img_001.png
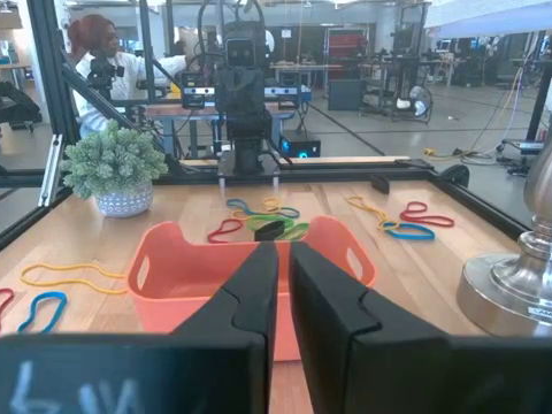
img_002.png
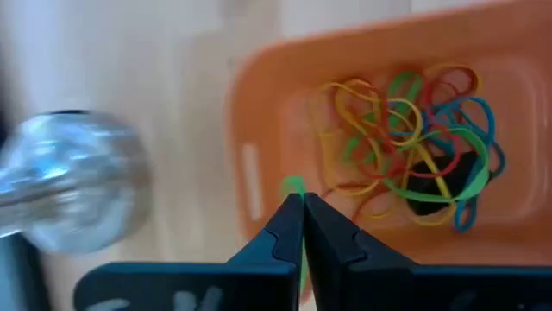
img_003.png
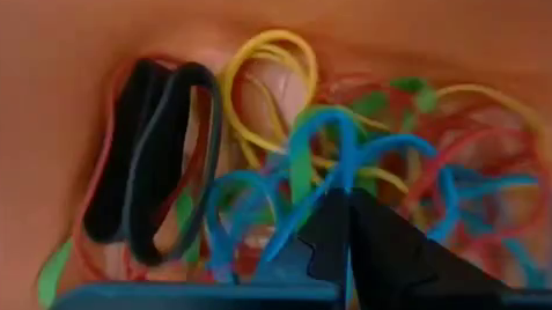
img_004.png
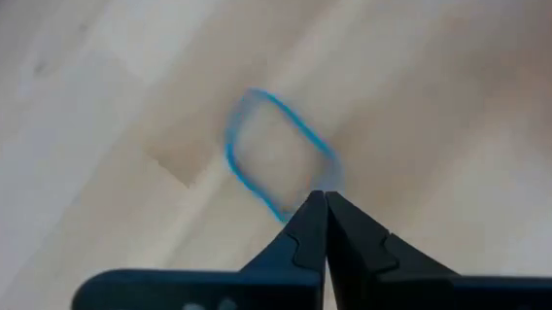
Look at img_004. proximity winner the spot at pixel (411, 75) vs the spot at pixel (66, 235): The spot at pixel (411, 75).
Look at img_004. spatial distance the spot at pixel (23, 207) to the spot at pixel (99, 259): 4.9cm.
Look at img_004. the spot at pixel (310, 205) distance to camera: 9.2cm.
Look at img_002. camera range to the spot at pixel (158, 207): 25.9cm.
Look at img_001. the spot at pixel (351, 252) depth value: 38.7cm.
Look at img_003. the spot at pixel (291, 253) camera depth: 6.7cm.
